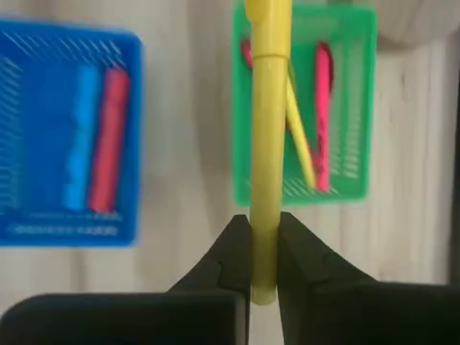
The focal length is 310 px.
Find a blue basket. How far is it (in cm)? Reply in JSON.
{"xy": [22, 57], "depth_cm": 24.3}
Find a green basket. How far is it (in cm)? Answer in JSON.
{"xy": [341, 25], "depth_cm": 25.2}
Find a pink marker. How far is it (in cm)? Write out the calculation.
Location: (324, 61)
Endpoints: (322, 191), (324, 43)
Apparent size = sqrt((324 - 322)^2 + (191 - 43)^2) = 148 px
True size: about 13.3 cm
Depth = focal length * true size / apparent size = 310 * 13.3 / 148 = 27.9 cm
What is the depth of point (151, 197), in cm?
28.7
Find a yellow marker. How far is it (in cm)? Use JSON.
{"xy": [266, 44], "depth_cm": 8.4}
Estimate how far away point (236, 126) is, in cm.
23.5
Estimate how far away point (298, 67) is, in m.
0.288
